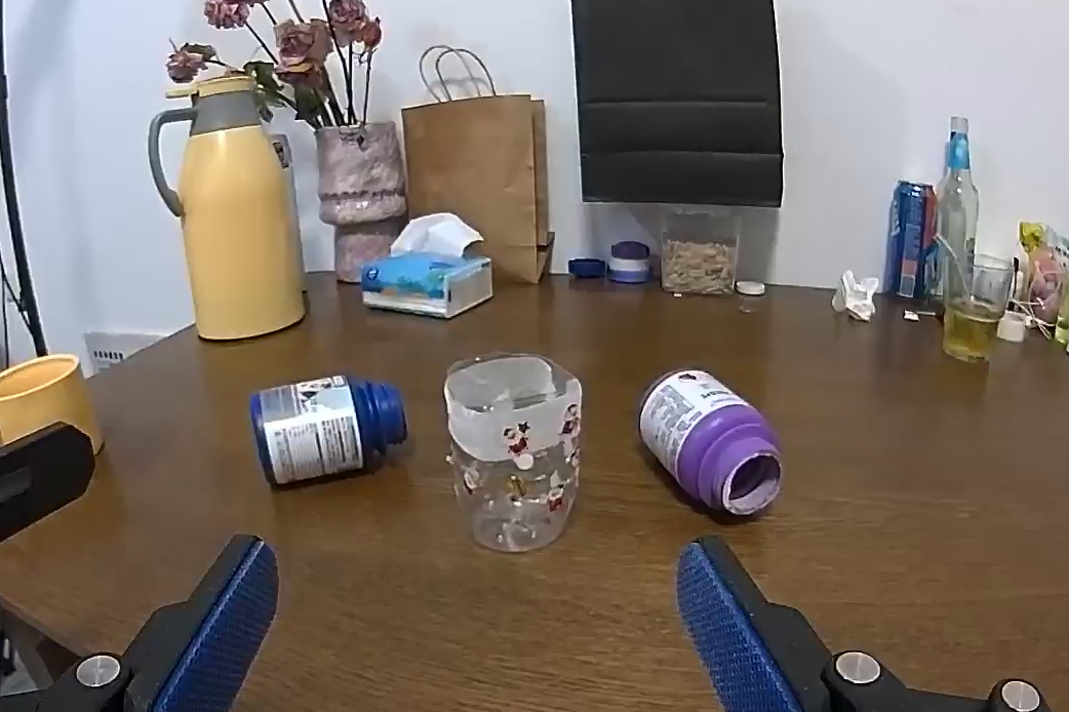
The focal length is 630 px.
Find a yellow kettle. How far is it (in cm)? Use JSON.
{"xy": [233, 203], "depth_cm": 65.3}
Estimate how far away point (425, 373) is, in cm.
57.6
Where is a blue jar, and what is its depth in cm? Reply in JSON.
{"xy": [324, 426], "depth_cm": 38.3}
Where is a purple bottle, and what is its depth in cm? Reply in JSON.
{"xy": [712, 440], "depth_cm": 32.7}
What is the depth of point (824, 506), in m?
0.340
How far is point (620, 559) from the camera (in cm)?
31.7
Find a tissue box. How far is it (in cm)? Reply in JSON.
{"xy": [410, 282], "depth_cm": 73.2}
